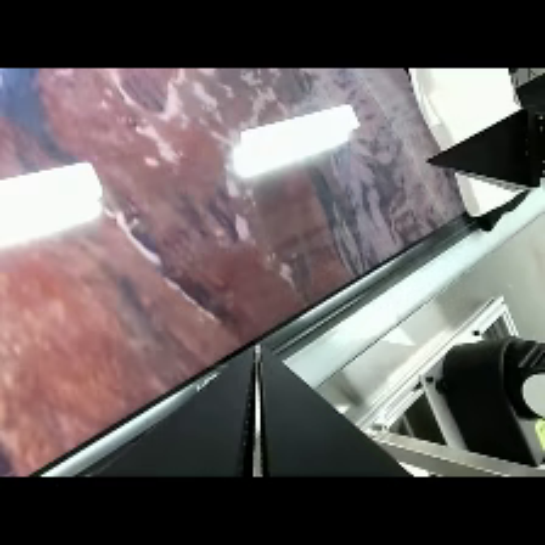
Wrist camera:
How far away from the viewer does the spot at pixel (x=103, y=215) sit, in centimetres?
about 46.1 centimetres
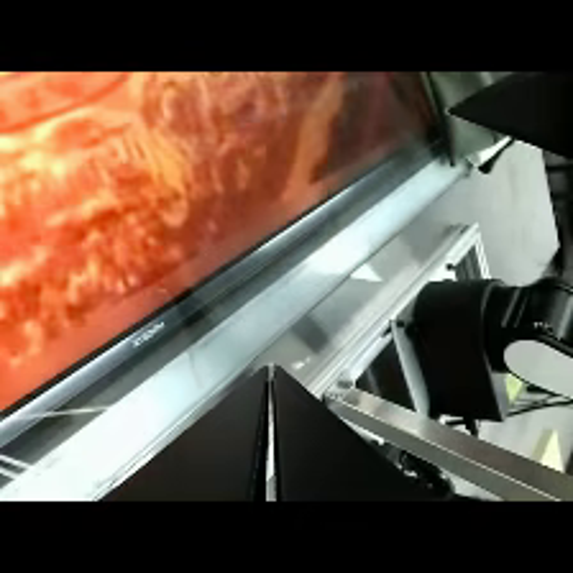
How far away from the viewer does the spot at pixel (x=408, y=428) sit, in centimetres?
about 44.5 centimetres
